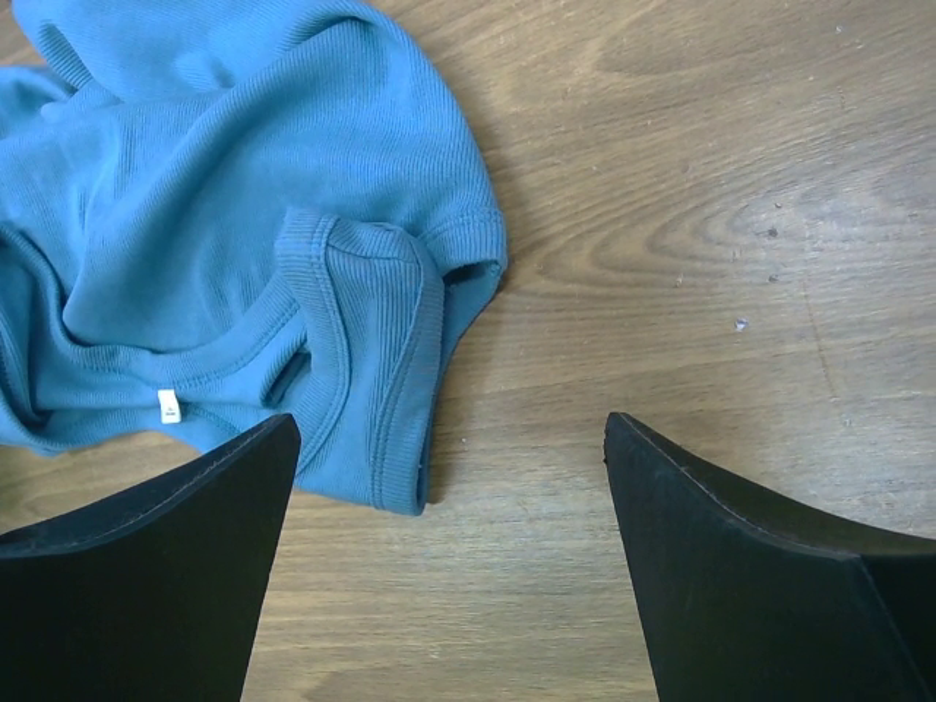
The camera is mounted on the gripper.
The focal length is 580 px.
If the small white tag at (170, 413) were moved farther out on its current side of the gripper, which way would it go in the image, left or right?
left
The small white tag at (170, 413) would end up on which side, left or right, if the picture were turned through 360°?
left
